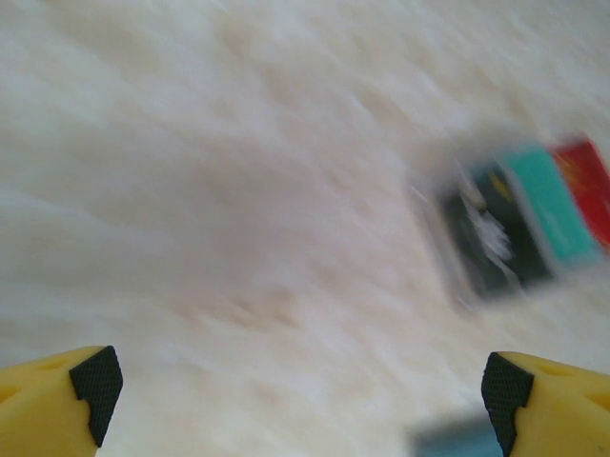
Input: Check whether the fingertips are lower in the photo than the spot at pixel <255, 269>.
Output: Yes.
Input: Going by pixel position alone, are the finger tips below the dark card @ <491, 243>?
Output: Yes.
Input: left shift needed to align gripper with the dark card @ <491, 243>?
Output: No.
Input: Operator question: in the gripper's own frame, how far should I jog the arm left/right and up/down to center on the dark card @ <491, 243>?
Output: Right: 139 mm, then down: 55 mm.
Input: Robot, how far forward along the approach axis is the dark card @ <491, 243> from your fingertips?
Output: 173 mm.
